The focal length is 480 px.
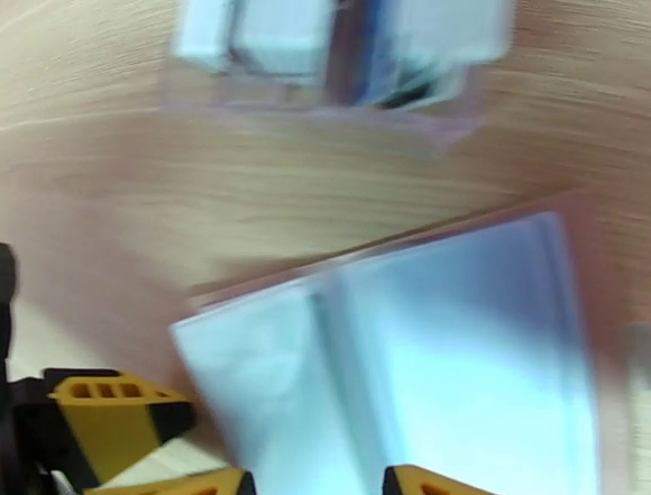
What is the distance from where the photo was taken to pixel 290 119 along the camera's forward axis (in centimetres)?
16.4

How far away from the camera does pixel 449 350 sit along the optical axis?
141 mm

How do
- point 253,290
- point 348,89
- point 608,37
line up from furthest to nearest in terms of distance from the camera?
point 253,290, point 608,37, point 348,89

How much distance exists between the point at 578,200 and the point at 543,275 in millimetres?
24

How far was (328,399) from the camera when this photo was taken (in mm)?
158

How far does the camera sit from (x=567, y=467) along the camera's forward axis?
4.87 inches

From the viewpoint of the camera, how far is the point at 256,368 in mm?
173

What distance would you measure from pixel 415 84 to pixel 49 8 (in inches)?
12.09

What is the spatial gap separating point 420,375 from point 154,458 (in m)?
0.17

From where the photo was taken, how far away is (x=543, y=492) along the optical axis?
0.420 ft

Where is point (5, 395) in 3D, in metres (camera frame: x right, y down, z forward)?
(-0.087, 0.040, 0.101)

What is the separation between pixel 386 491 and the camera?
8.6 cm

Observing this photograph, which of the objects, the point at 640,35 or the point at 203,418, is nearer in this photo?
the point at 640,35

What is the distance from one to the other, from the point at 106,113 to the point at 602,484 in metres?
0.27

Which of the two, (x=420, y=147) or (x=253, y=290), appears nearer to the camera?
(x=420, y=147)

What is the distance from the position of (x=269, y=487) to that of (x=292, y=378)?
2.16 inches

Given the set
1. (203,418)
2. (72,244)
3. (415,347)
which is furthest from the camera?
(72,244)

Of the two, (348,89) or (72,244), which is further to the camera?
(72,244)

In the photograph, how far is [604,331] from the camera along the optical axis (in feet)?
0.39

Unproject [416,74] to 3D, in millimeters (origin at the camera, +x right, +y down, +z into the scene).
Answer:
(15, -28, 71)

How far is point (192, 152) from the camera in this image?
0.19 metres

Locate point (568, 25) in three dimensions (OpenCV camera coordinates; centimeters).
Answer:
(7.3, -6.6, 11.4)

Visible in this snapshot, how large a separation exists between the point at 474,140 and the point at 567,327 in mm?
62
